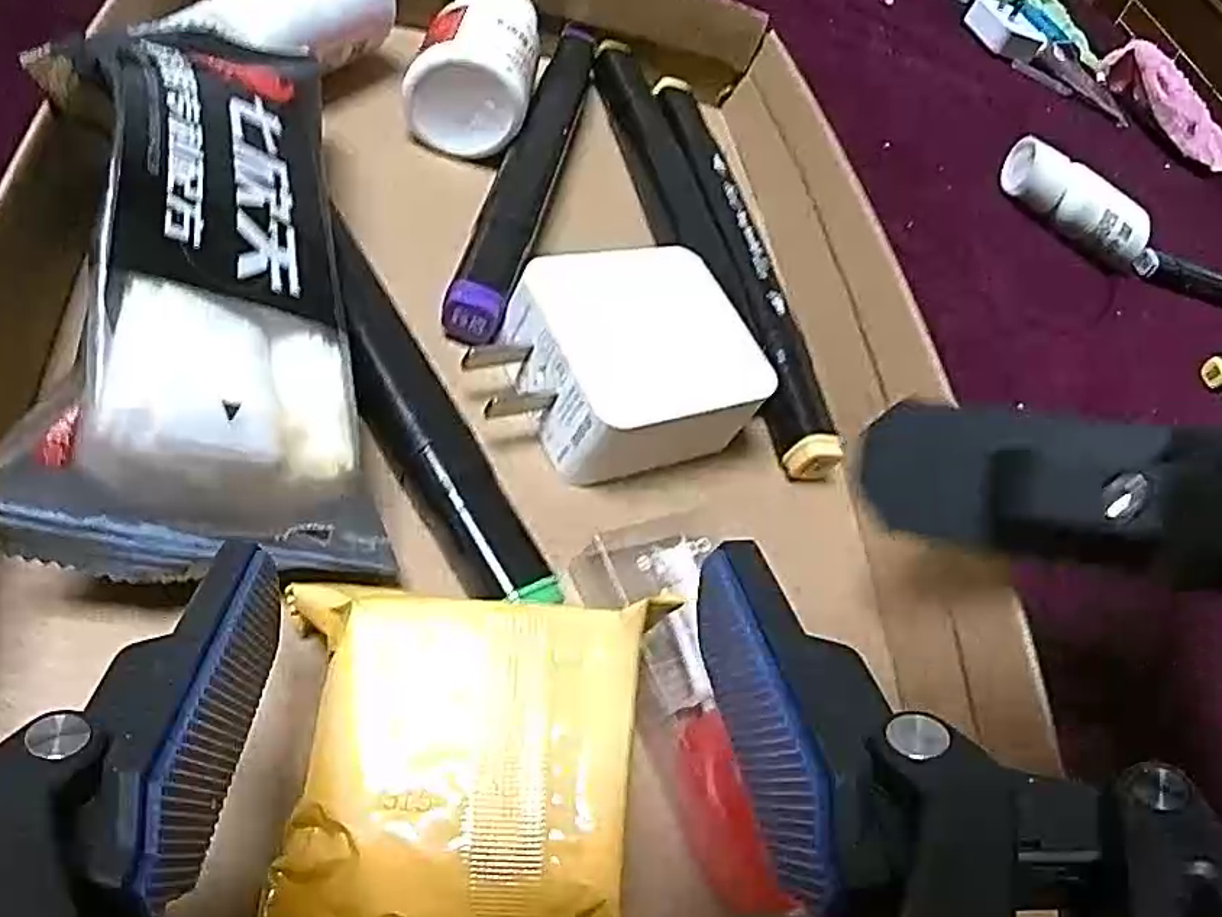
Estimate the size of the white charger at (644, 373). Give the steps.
Physical size ≈ 4.8 cm
Edge pixels: (609, 251), (672, 465)
Size in the image = √((672 - 609)² + (465 - 251)²) = 223 px
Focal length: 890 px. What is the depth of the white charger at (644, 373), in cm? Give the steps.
Depth = focal length · physical size / size in the image = 890 · 4.8 / 223 = 19.2 cm
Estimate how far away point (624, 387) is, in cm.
17.0
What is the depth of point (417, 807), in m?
0.11
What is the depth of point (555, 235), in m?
0.23
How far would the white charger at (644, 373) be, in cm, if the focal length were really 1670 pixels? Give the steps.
Depth = focal length · physical size / size in the image = 1670 · 4.8 / 223 = 35.9 cm
